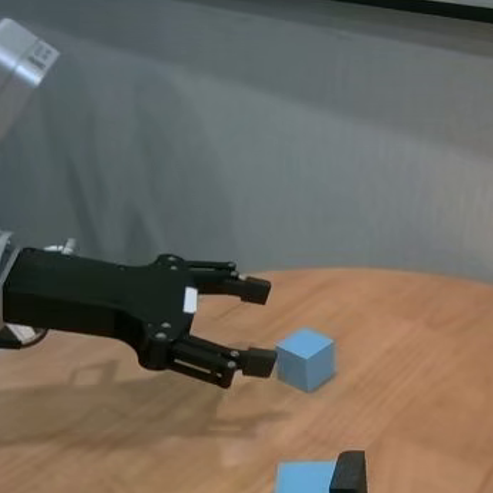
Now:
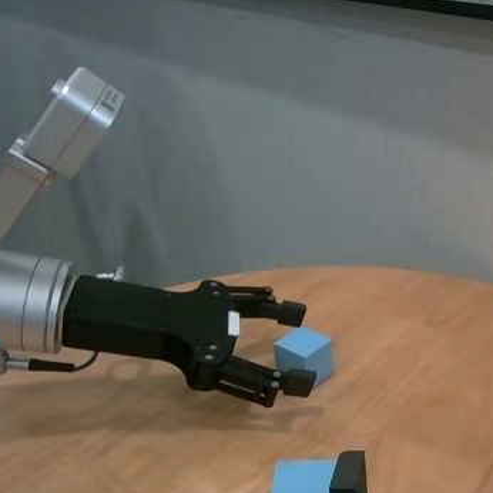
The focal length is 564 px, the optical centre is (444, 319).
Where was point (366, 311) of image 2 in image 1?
[367, 313]
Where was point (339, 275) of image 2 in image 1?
[340, 277]
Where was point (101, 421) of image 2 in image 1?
[103, 422]
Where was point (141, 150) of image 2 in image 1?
[142, 151]
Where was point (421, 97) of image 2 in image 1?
[422, 99]
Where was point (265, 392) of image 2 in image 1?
moved
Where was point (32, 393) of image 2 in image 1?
[34, 395]
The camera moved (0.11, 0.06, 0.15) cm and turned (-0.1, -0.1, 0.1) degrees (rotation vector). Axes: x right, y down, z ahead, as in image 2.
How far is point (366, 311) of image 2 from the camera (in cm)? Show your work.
In image 1: (367, 313)
Lens distortion: small
With the camera's turn undone = (367, 313) rotated by (0.1, 0.1, -0.1) degrees = (368, 312)
Shift in x = 368 - 366 = 2 px, too small to triangulate
Depth ≈ 50.9 cm
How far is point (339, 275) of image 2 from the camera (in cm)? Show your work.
In image 1: (340, 277)
Lens distortion: small
With the camera's turn undone = (340, 277) rotated by (0.1, 0.1, -0.1) degrees = (341, 276)
Shift in x = 341 - 339 = 2 px, too small to triangulate
Depth ≈ 56.4 cm
